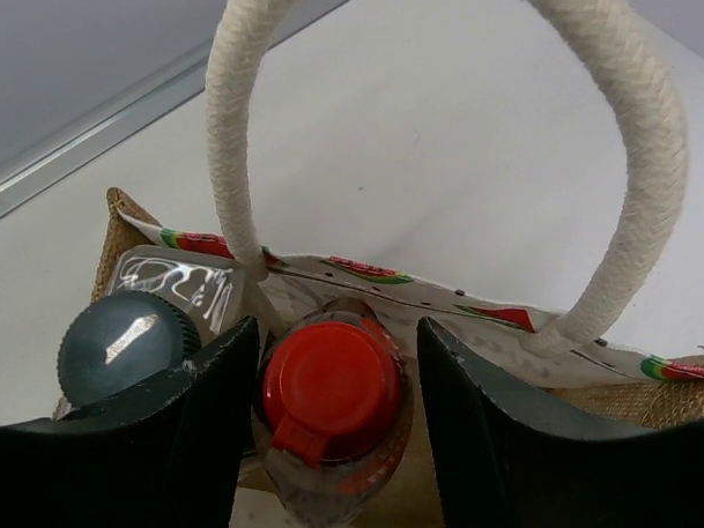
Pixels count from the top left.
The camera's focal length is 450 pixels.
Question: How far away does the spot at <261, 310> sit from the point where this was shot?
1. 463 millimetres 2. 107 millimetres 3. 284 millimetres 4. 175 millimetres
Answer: 4.

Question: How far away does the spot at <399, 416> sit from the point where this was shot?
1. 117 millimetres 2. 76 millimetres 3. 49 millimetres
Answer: 1.

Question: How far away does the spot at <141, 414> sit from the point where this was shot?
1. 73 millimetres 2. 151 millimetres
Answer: 1.

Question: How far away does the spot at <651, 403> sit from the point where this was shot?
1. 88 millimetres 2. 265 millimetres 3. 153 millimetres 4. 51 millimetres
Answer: 3.

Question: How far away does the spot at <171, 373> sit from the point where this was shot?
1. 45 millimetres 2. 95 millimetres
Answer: 2.

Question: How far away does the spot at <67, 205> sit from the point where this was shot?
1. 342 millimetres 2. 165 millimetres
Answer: 1.

